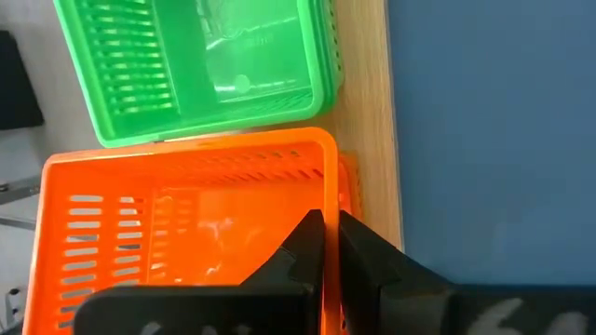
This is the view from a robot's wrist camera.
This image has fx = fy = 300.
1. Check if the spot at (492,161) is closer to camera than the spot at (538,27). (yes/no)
no
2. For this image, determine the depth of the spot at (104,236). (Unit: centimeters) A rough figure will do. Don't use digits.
seventeen centimetres
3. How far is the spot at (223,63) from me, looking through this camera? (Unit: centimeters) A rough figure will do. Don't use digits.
twenty-eight centimetres
